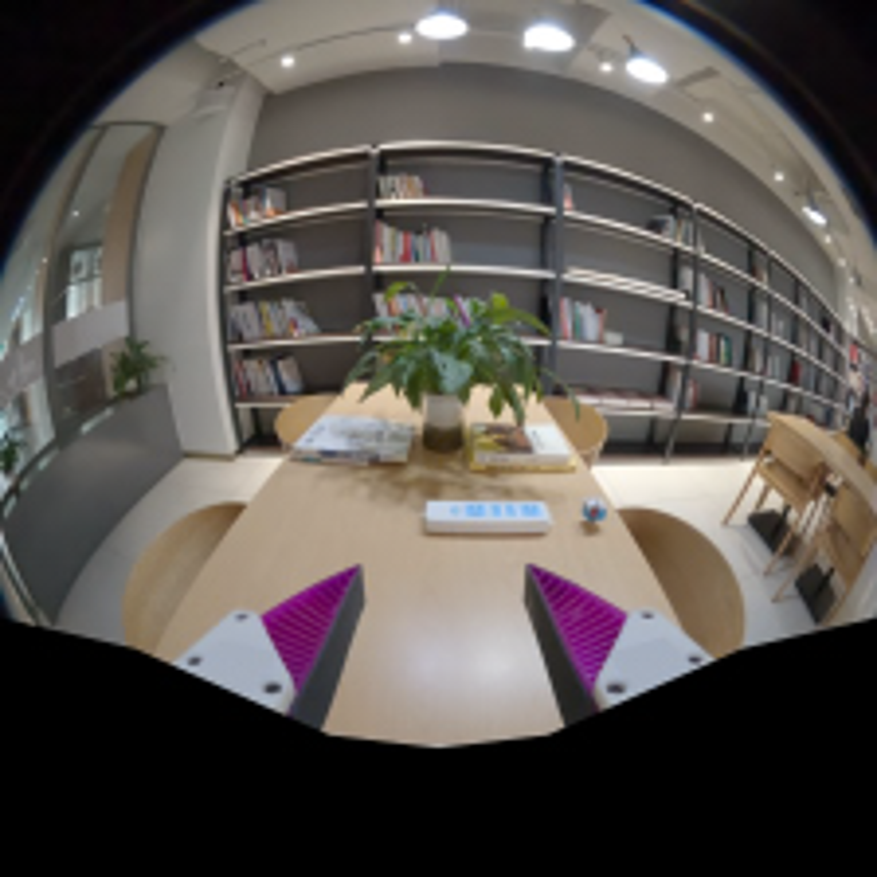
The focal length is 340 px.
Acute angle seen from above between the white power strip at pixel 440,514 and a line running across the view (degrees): 3 deg
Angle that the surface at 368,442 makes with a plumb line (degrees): 89 deg
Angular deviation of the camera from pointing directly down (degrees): 64 deg
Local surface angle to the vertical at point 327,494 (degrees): 90 deg
